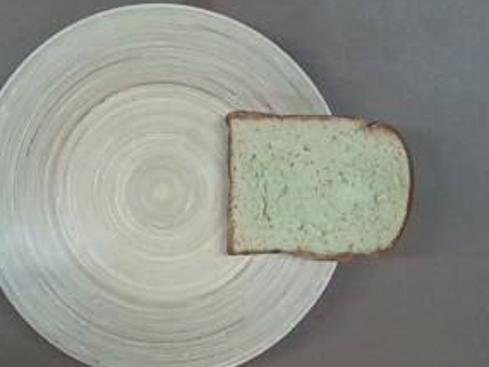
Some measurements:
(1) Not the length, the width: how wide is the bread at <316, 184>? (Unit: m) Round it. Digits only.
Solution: 0.14
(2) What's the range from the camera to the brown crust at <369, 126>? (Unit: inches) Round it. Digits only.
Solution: 19
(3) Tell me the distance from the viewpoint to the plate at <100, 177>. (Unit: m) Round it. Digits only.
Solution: 0.56
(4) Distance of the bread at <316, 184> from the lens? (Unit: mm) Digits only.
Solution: 508
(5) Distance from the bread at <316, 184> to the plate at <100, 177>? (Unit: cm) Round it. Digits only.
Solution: 18
